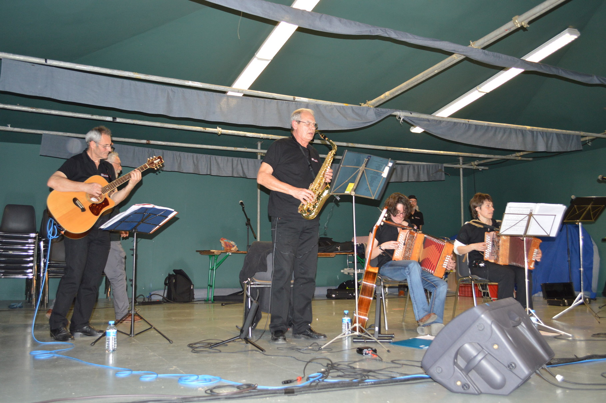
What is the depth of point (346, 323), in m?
3.81
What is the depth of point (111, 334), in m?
3.25
